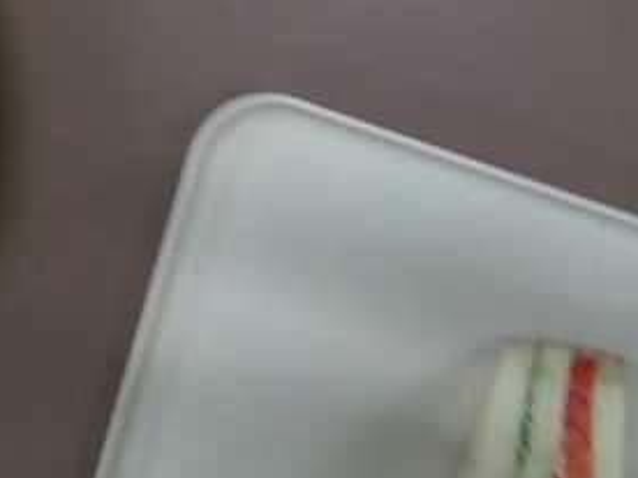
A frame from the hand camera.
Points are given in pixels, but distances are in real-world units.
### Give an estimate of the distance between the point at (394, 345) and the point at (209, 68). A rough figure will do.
~14 centimeters.

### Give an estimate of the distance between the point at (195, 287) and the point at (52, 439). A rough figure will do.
~10 centimeters.

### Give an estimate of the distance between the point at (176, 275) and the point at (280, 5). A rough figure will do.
~12 centimeters.

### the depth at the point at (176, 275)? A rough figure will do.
~38 centimeters.

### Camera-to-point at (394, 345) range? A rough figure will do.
~37 centimeters.

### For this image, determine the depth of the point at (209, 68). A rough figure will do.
~36 centimeters.

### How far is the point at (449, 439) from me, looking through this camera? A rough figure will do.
~37 centimeters.

